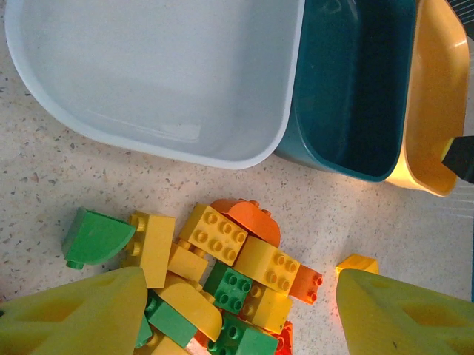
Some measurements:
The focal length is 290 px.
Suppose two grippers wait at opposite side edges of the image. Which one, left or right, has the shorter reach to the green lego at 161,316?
left
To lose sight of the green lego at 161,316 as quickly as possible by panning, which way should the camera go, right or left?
right
